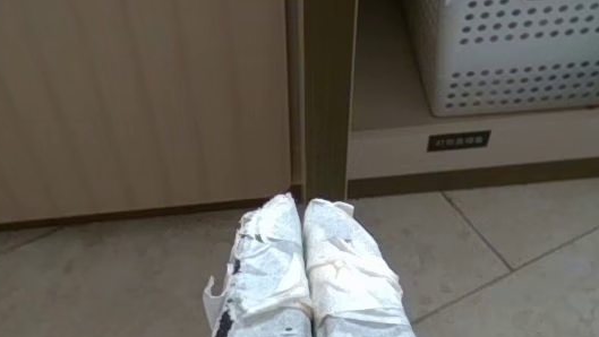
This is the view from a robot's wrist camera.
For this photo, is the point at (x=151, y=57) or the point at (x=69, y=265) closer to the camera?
The point at (x=151, y=57) is in front.
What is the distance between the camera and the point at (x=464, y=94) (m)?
0.906 m or so.
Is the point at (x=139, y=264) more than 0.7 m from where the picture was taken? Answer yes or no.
Yes
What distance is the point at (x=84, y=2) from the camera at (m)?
That's 0.667 m.
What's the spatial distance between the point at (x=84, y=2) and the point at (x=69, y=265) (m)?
Estimated: 0.352 m.
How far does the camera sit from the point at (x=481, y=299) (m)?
Estimated at 0.842 m.
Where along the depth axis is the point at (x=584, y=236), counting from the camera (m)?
Depth: 0.899 m.
